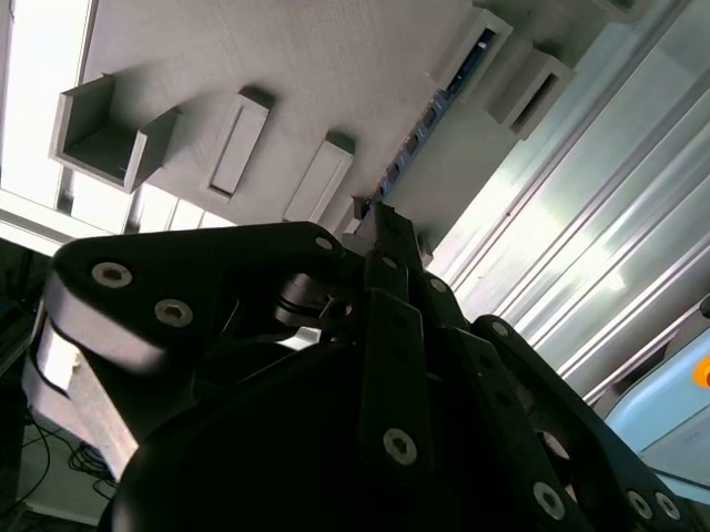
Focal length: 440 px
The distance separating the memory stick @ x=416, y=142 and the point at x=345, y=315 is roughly 131 mm.
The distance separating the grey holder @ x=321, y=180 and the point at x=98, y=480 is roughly 1940 mm.
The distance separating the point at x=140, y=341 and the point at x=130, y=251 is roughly 22 mm.
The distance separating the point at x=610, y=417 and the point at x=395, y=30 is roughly 288 mm.
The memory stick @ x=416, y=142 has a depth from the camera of 213 mm.
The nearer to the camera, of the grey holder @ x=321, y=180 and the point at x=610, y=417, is the grey holder @ x=321, y=180.
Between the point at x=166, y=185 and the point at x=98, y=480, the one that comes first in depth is the point at x=166, y=185.
